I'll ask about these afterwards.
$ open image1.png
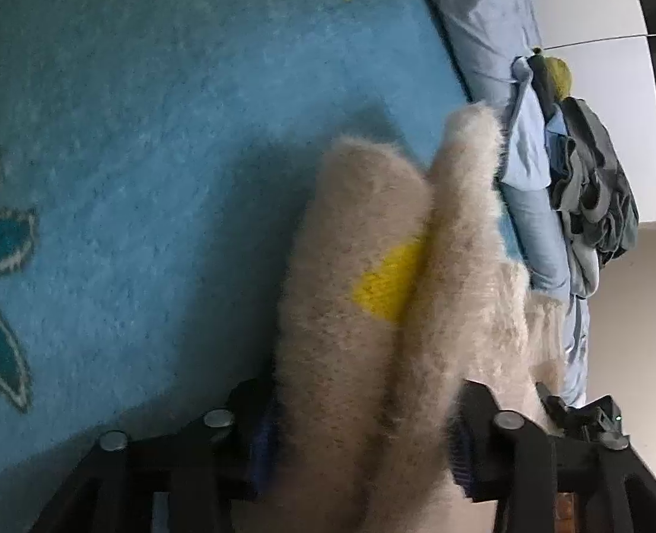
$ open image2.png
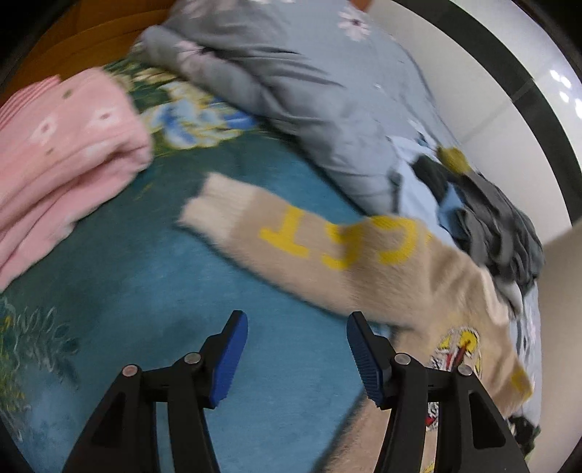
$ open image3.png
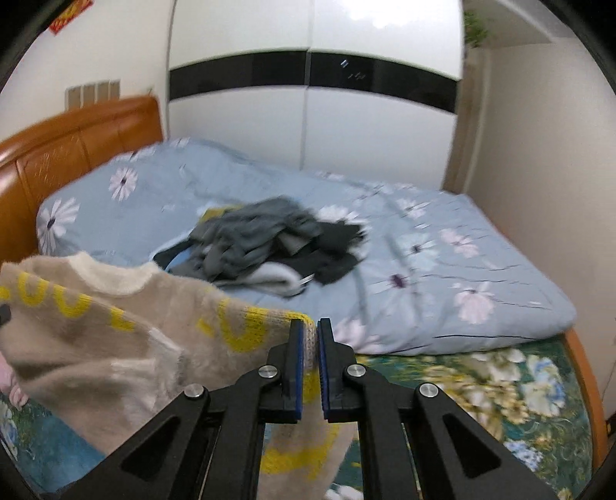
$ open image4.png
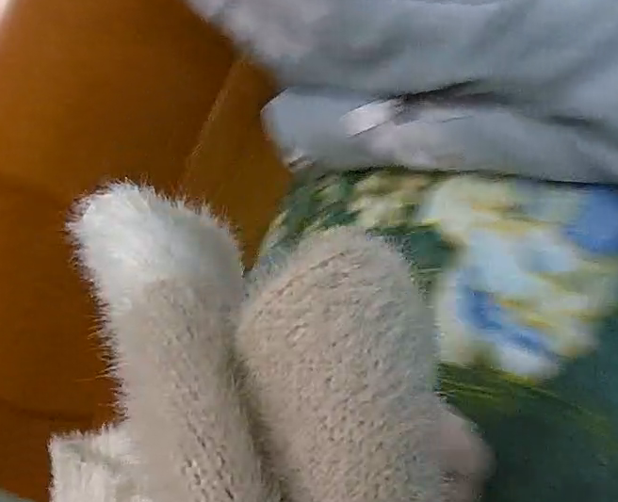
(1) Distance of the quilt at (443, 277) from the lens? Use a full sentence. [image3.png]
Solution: Along the camera's viewing axis, the quilt at (443, 277) is 21.1 in out.
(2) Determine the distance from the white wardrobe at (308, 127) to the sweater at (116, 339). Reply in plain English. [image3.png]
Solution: Straight-line distance, the white wardrobe at (308, 127) to the sweater at (116, 339): 54.7 in.
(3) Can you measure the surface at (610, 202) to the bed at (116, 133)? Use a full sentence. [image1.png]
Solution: The direct distance between the surface at (610, 202) and the bed at (116, 133) works out to 23.5 in.
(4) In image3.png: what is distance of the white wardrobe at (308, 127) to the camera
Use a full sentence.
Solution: From where the picture was taken, the white wardrobe at (308, 127) is about 48.4 in away.
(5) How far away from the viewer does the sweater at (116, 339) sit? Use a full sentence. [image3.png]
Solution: Relative to the camera, the sweater at (116, 339) sits at a depth of 6.4 in.
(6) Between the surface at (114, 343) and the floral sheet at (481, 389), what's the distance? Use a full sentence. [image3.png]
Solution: The vector from the surface at (114, 343) to the floral sheet at (481, 389) has a length of 24.0 in.
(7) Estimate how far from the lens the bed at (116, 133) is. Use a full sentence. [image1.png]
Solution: The bed at (116, 133) sits 3.6 in from the camera.
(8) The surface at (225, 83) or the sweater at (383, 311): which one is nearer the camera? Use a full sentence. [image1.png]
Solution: Of the surface at (225, 83) and the sweater at (383, 311), nearest the camera position is the sweater at (383, 311).
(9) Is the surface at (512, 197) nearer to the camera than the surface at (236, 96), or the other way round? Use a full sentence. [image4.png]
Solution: Of the surface at (236, 96) and the surface at (512, 197), the camera is closer to the surface at (512, 197).
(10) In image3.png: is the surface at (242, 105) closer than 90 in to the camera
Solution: Yes.
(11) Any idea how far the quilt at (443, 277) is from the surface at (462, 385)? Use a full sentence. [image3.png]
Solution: Measured in 3D, the distance from the quilt at (443, 277) to the surface at (462, 385) is 11.2 in.
